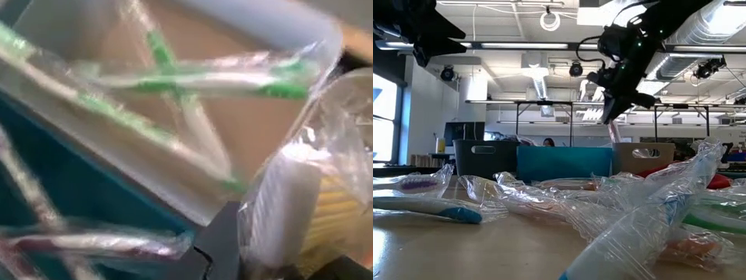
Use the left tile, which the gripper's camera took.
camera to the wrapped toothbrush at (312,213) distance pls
Its depth is about 6.8 centimeters.
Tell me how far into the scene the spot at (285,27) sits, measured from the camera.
It's about 21.2 centimeters away.
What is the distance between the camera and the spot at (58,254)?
The spot at (58,254) sits about 21.7 centimeters away.
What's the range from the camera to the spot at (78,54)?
It's 27.9 centimeters away.
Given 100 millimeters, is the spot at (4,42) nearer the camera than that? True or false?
false
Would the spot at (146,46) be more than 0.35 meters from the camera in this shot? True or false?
false
